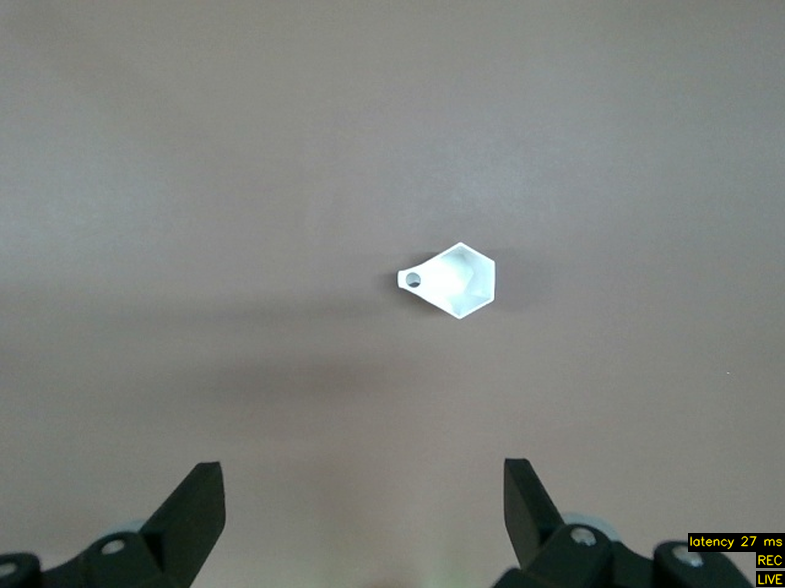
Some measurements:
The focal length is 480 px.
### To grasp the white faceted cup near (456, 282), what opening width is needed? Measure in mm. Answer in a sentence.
The white faceted cup near (456, 282) is roughly 96 millimeters across.

